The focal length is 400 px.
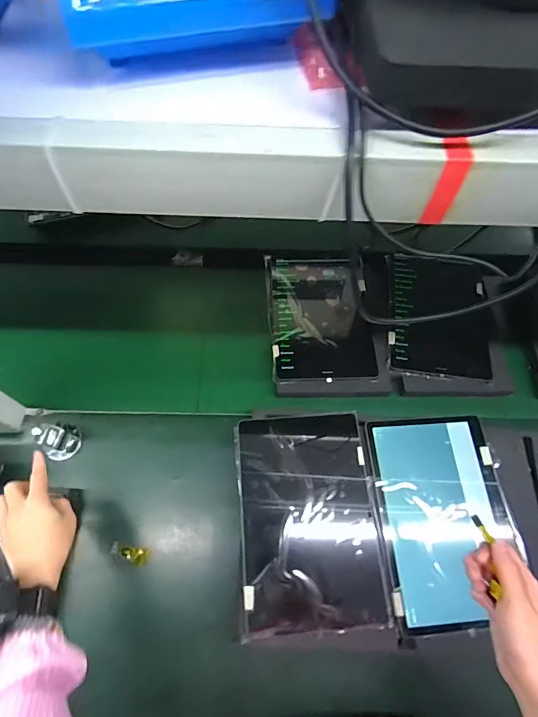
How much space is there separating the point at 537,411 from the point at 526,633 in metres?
0.352

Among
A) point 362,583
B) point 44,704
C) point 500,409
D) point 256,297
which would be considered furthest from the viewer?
point 256,297

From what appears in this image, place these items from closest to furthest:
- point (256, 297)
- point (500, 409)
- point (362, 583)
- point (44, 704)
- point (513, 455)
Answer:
point (44, 704) → point (362, 583) → point (513, 455) → point (500, 409) → point (256, 297)

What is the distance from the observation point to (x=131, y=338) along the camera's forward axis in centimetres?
74.2

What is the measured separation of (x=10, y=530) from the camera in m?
0.400

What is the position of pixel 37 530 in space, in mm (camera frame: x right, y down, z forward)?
(-225, 167, 389)

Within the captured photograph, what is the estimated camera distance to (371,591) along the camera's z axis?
1.530 feet

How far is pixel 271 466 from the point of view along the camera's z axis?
1.699 ft

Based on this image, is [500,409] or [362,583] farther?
[500,409]

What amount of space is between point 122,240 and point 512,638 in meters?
0.731

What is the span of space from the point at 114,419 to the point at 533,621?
0.547 meters

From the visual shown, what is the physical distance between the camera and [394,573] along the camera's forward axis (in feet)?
1.556

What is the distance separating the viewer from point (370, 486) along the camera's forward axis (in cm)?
51.4

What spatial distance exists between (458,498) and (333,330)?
0.981ft

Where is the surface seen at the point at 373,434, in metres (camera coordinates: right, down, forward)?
(0.141, 0.102, 0.541)

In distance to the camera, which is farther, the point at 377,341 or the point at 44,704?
the point at 377,341

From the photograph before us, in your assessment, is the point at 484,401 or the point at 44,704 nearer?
the point at 44,704

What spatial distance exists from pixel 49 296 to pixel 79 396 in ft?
0.591

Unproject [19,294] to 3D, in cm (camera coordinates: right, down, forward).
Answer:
(-40.5, -10.4, 65.2)

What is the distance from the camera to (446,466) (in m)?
0.526

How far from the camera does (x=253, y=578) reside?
46.7 cm

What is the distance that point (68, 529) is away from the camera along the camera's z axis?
41.8cm

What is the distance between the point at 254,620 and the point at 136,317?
52.2 centimetres
